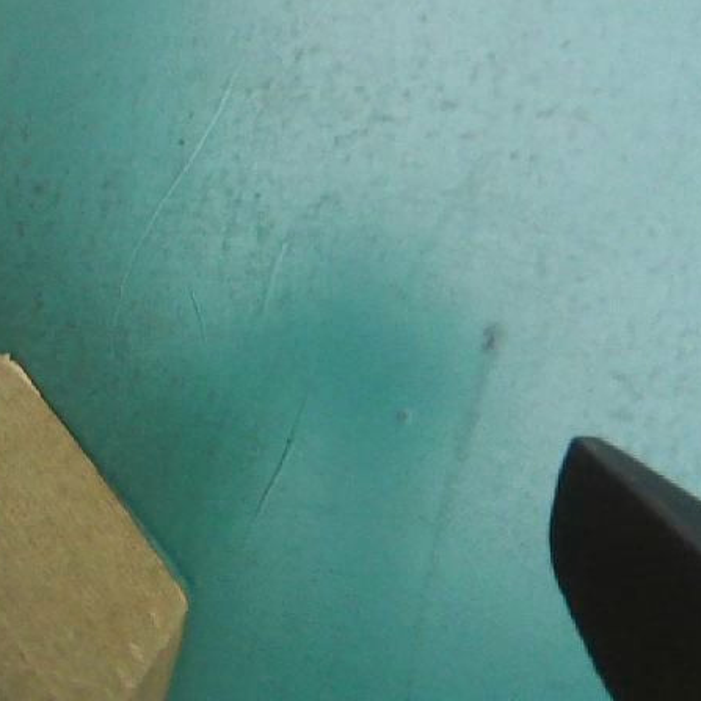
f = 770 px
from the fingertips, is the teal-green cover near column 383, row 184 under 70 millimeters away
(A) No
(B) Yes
A
